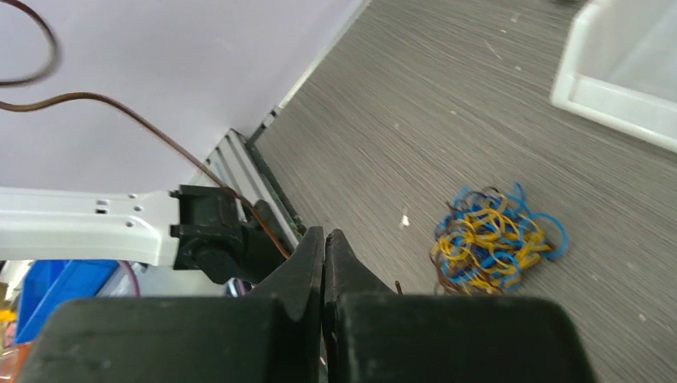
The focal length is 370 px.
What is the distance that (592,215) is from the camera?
28.2 centimetres

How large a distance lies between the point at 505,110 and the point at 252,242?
29.9 cm

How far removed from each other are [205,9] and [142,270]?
0.482 m

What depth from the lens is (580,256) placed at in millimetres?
277

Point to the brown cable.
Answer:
[157, 130]

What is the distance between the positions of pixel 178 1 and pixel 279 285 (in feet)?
1.907

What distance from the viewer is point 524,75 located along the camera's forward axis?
1.186 ft

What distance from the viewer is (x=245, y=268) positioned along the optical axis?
0.404 metres

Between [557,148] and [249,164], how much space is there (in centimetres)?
43.9

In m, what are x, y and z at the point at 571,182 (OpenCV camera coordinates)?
(0.188, -0.007, 0.300)

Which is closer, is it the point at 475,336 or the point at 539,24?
the point at 475,336

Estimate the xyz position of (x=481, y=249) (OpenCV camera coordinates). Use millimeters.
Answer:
(106, 43, 276)

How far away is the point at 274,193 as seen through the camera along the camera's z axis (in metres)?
0.540

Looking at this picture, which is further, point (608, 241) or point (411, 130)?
point (411, 130)

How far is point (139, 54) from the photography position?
1.795 feet

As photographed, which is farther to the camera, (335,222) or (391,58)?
(391,58)

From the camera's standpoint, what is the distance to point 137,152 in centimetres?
63.0

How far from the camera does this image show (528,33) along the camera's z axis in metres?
0.375
